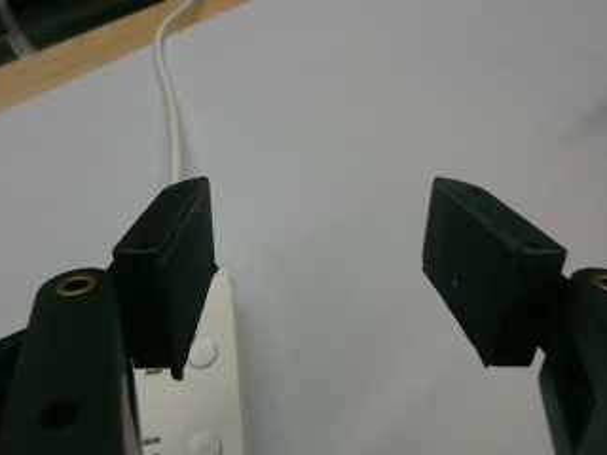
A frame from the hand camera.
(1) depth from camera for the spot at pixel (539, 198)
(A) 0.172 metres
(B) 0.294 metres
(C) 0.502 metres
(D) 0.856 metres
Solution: B
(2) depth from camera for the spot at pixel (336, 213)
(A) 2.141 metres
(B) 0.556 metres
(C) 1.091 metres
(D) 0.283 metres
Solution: D
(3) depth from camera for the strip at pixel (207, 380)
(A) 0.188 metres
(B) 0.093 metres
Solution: A
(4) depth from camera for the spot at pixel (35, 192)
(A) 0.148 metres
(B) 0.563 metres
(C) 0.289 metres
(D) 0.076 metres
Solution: C
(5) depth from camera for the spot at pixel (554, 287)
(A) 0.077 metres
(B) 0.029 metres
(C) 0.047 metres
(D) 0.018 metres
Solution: A
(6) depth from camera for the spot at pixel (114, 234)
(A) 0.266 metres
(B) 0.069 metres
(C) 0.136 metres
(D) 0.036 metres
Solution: A
